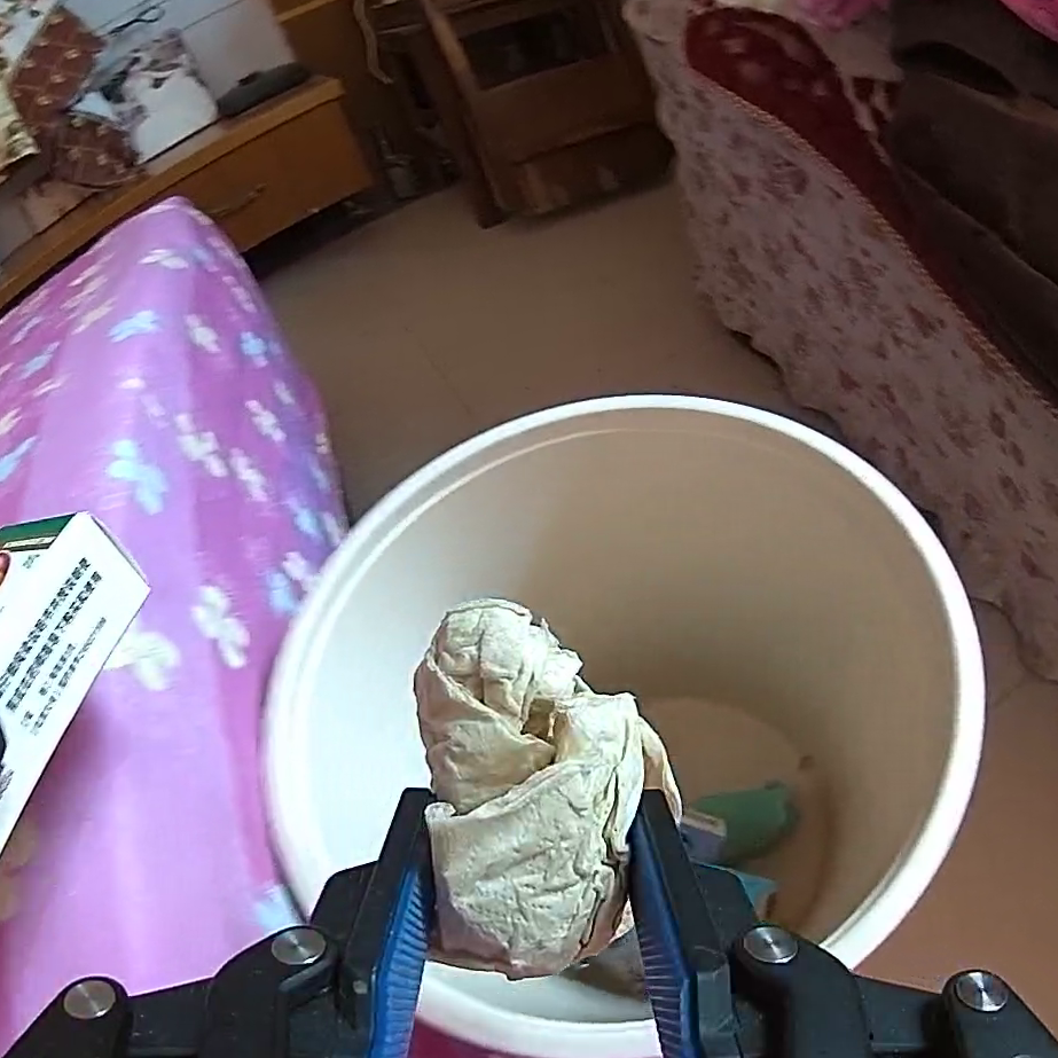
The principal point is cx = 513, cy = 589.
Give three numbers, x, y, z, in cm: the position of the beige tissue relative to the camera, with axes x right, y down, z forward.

(0.2, 2.0, 10.5)

